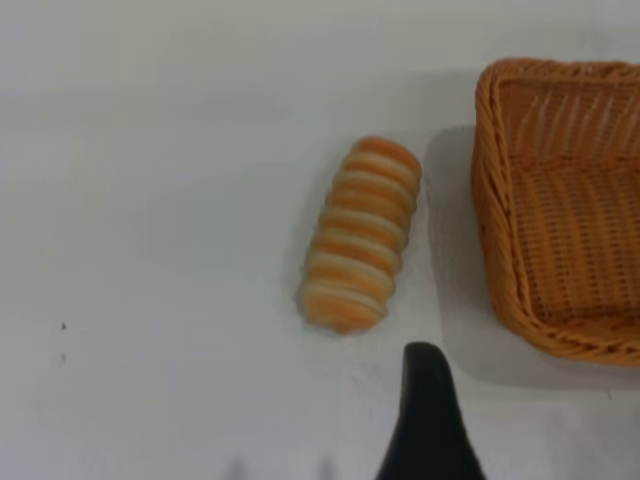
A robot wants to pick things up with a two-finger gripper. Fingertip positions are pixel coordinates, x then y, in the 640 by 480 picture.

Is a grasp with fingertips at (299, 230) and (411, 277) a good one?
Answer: Yes

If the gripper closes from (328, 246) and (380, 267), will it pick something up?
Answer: No

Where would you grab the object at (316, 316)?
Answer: [[302, 216], [408, 285]]

